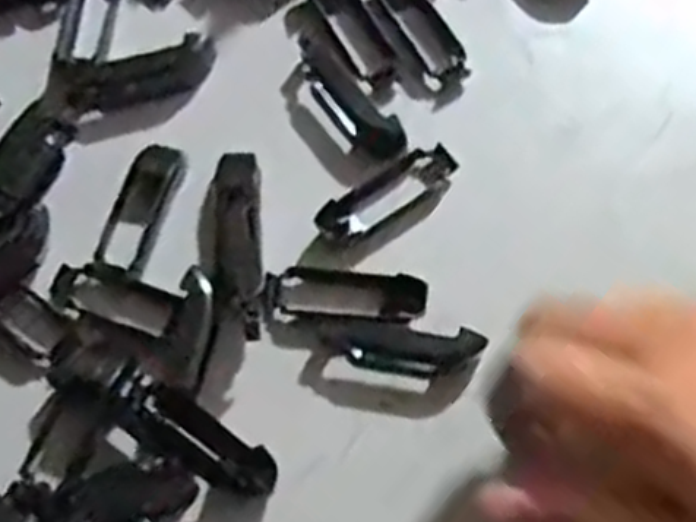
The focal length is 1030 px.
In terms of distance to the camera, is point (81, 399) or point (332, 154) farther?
point (332, 154)

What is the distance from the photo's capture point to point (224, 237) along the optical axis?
1.208ft

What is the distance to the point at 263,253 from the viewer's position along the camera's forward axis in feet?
1.197

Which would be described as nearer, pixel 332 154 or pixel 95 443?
pixel 95 443

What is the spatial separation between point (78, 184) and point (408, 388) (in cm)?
13.7

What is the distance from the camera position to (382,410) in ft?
1.142

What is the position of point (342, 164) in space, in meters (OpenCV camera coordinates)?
(-0.002, -0.035, 0.380)

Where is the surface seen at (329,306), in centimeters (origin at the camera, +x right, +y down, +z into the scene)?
(-0.6, 1.6, 35.7)

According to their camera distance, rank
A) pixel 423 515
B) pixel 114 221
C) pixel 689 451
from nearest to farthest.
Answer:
pixel 689 451, pixel 423 515, pixel 114 221

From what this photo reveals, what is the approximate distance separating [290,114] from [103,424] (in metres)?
0.131

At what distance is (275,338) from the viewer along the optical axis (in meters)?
0.357

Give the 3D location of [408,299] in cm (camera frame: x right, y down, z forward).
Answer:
(2.1, 1.3, 35.4)

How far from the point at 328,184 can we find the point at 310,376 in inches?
2.78

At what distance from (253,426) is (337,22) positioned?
156mm

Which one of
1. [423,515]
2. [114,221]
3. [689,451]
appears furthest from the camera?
[114,221]

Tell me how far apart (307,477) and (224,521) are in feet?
0.098

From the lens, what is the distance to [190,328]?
1.169ft

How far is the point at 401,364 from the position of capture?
35.2cm

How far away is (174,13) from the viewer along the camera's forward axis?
0.399 metres

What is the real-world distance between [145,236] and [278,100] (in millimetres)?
72

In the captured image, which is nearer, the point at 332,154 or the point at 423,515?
the point at 423,515

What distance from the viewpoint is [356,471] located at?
341mm

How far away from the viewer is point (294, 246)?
36.5 cm
